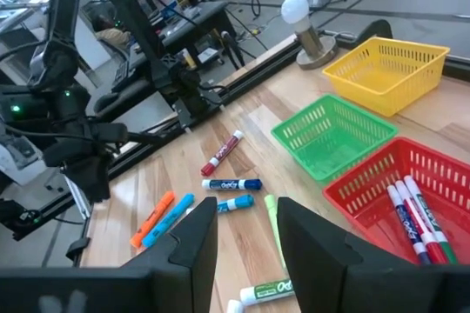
the red basket seen at column 458, row 187 distance from fingertips (cm): 27.9
claw tip to the green basket seen at column 332, row 134 distance (cm): 39.6
wrist cam up-down from the tool axis to the green label seen at column 270, row 289 (cm): down by 19.0
the red marker seen at column 206, row 170 horizontal side vs hand: left
